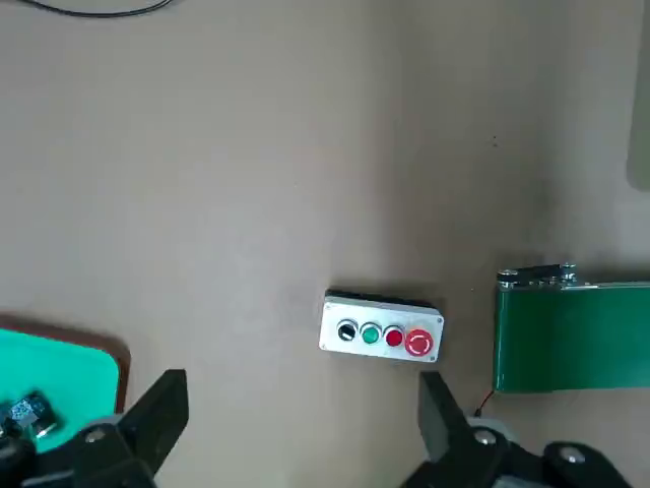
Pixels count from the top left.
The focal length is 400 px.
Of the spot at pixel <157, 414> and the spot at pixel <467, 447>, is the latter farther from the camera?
no
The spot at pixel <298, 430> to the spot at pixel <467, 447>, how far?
24.7 inches
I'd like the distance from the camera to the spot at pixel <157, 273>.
24.2 inches
